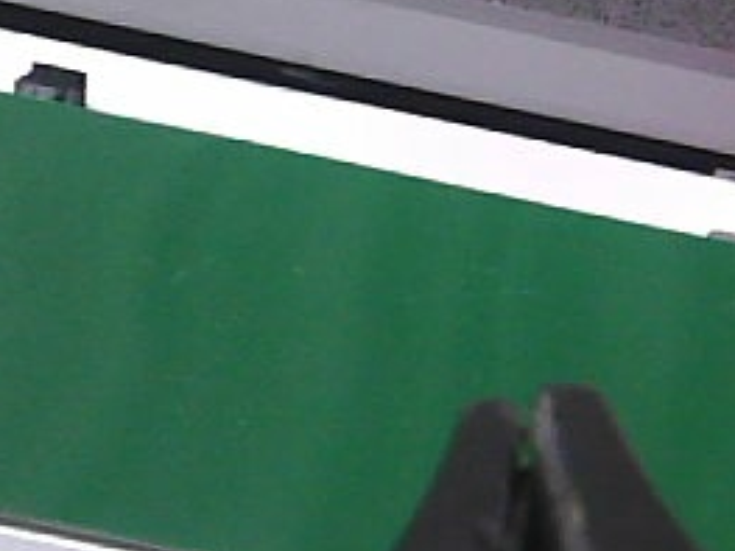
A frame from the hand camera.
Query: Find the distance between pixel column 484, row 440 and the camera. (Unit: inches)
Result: Roughly 4.1 inches from the viewpoint.
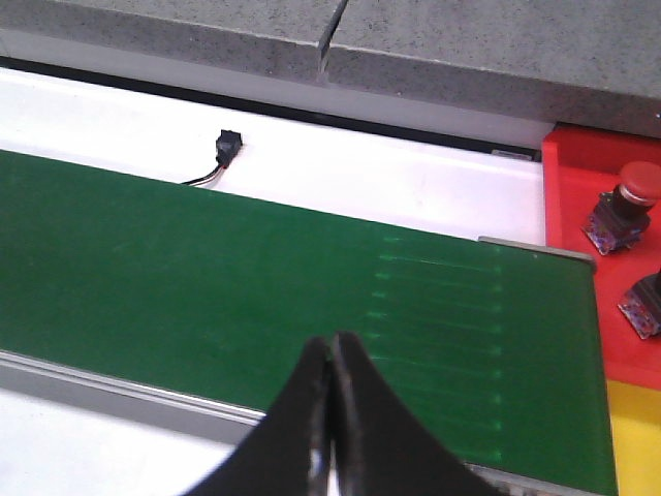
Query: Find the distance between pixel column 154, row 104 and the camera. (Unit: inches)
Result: Roughly 21.5 inches from the viewpoint.
